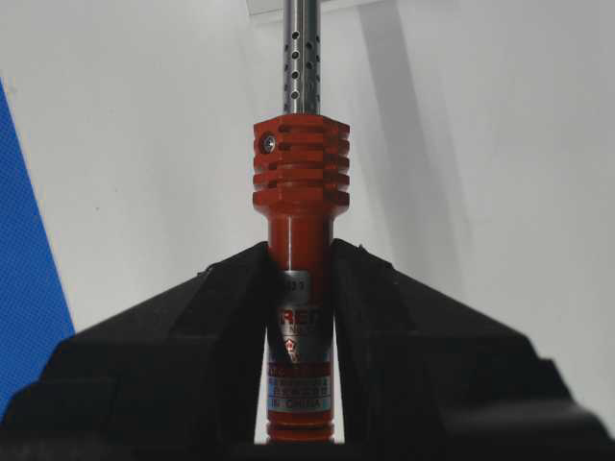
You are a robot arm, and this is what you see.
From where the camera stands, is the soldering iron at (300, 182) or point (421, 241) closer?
The soldering iron at (300, 182)
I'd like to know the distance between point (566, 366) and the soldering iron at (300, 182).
0.136 metres
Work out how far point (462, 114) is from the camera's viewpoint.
0.210 metres
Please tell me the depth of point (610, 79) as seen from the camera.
0.210 metres
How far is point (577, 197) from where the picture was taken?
0.215 metres
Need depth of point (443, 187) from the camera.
0.213 metres
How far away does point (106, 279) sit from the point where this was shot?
0.215 metres
